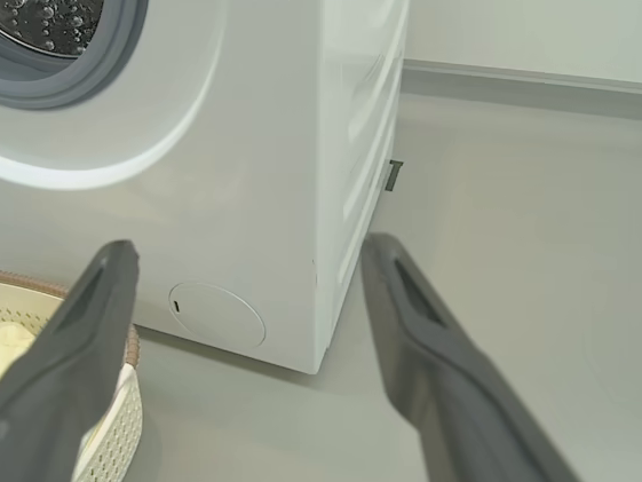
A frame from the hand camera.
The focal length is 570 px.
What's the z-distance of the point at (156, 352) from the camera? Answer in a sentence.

Seen from the camera, the point at (156, 352) lies at a depth of 65.9 centimeters.

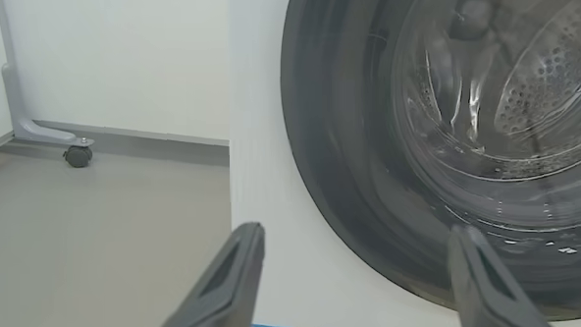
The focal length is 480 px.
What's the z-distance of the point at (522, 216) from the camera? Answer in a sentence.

Seen from the camera, the point at (522, 216) lies at a depth of 47.9 centimeters.

